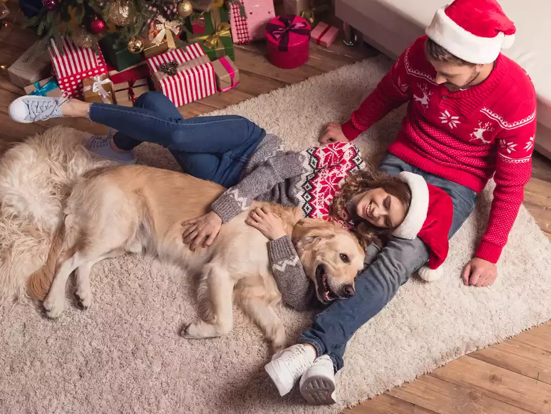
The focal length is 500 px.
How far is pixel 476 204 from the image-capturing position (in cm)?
264

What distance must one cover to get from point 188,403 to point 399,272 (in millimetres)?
1049

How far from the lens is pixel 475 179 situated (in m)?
2.45

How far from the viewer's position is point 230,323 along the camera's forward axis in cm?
215

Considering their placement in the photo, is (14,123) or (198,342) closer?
(198,342)

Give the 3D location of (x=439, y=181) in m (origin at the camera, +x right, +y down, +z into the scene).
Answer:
(0.80, -0.12, 2.44)

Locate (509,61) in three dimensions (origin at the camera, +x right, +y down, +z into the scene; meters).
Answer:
(1.04, -0.65, 2.20)

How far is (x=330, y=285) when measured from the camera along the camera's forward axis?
203cm

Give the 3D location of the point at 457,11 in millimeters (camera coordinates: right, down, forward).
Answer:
(705, -755, 1924)

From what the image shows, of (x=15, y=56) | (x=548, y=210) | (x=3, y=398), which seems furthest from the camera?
(x=15, y=56)

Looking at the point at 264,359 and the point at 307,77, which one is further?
the point at 307,77

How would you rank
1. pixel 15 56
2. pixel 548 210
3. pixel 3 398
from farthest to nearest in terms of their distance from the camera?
1. pixel 15 56
2. pixel 548 210
3. pixel 3 398

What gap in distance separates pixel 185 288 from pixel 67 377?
0.60 metres

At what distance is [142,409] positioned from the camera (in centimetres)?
206

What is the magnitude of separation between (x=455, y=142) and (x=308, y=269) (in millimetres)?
981

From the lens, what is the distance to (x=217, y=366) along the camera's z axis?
7.08ft

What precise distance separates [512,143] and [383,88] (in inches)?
28.1

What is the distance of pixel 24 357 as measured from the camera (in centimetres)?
216

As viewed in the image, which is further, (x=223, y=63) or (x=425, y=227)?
(x=223, y=63)

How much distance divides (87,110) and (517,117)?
186 cm

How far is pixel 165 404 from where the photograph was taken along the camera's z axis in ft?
6.80

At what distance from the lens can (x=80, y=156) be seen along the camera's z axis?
2.36 m

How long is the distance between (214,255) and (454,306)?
45.0 inches
